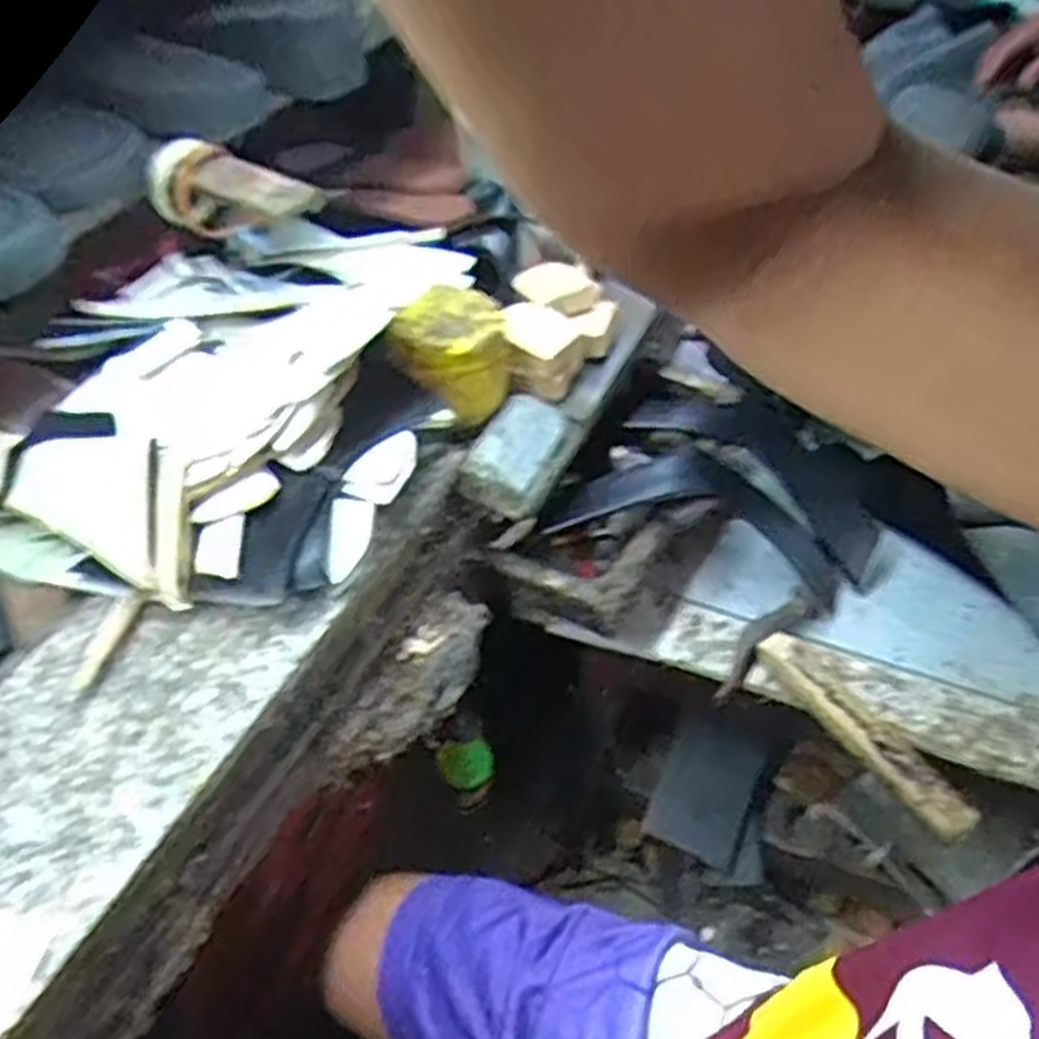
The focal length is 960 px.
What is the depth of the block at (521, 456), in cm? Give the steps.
Endpoints: (553, 405), (487, 508)
True span: about 9.8 cm
Span in the image = sqrt((553 - 487)^2 + (508 - 405)^2) = 122 px
Depth = focal length * true span / span in the image = 960 * 9.8 / 122 = 77.1 cm
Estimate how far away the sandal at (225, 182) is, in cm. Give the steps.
Endpoints: (165, 144), (318, 210)
True span: about 11.6 cm
Span in the image = sqrt((318 - 165)^2 + (210 - 144)^2) = 167 px
Depth = focal length * true span / span in the image = 960 * 11.6 / 167 = 66.7 cm
